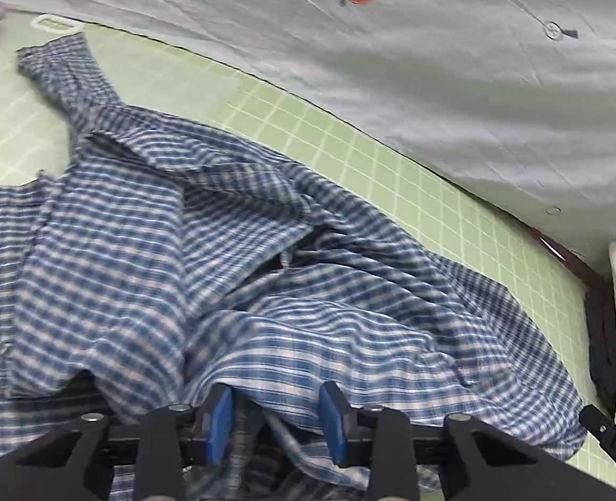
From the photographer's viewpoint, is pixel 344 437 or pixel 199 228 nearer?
pixel 344 437

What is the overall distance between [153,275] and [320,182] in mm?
171

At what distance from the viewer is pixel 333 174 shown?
0.466 m

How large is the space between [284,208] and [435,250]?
258mm

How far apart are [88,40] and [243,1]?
0.218 meters

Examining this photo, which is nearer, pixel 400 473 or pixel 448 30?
pixel 400 473

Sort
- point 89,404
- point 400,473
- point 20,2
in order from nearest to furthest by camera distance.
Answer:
point 400,473
point 89,404
point 20,2

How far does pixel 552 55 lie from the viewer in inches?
16.47

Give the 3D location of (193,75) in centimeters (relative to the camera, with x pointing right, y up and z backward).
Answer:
(-14.2, 22.9, -46.9)

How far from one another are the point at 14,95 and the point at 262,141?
0.297 meters

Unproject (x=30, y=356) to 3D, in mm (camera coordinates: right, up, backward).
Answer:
(-155, -55, -179)

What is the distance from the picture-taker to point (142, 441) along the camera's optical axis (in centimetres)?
7.7

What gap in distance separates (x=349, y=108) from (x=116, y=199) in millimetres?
396

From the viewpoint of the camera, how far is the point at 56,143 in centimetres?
32.4

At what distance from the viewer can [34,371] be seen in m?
0.177

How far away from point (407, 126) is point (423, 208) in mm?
133

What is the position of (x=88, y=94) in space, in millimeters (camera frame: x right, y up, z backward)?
(-220, 168, -346)

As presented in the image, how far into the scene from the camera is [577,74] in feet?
1.364

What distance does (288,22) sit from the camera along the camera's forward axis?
1.636 feet

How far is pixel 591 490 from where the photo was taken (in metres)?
0.052

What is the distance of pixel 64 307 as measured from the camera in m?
0.197

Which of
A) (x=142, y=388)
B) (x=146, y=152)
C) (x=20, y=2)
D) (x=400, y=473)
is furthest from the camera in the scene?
(x=20, y=2)
